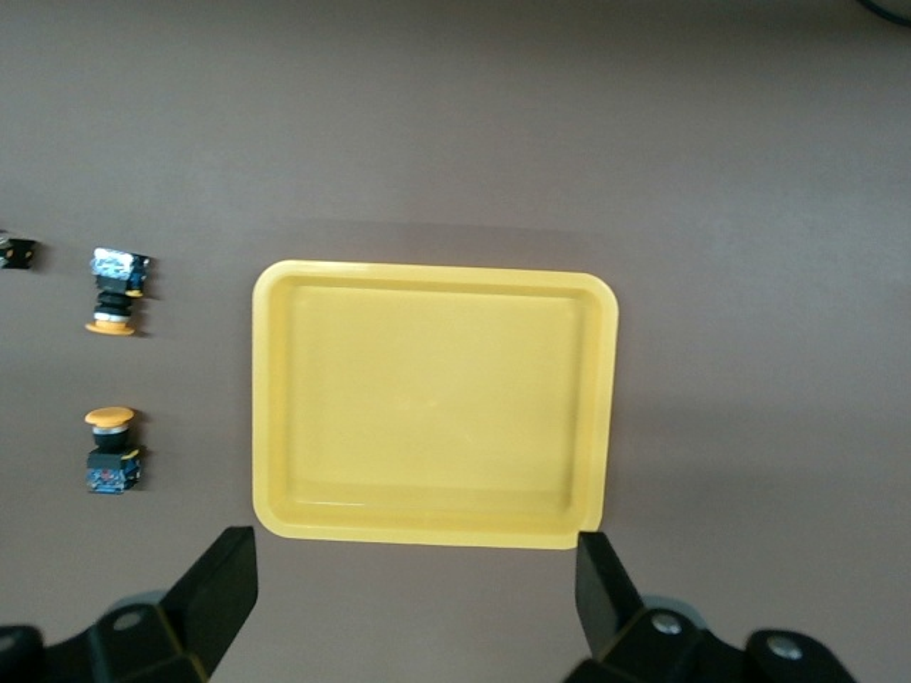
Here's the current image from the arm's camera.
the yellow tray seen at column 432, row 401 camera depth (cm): 53.7
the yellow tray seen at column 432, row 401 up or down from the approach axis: down
